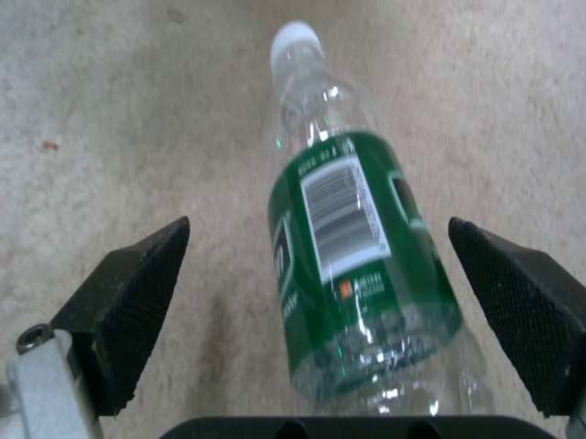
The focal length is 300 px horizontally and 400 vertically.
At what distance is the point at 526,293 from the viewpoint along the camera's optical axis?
83 mm

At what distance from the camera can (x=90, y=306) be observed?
0.235 ft

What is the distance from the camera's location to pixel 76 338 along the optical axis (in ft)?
0.218

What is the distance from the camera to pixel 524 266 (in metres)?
0.086

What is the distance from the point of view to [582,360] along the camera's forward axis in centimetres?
7.1

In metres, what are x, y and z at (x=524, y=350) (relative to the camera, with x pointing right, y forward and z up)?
(0.067, 0.085, -0.029)

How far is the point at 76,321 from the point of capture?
68mm

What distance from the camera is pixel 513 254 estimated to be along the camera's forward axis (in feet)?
0.297

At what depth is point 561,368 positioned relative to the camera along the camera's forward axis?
0.074 m

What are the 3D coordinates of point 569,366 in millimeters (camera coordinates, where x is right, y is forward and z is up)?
(68, 72, -27)

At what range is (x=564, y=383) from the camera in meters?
0.074
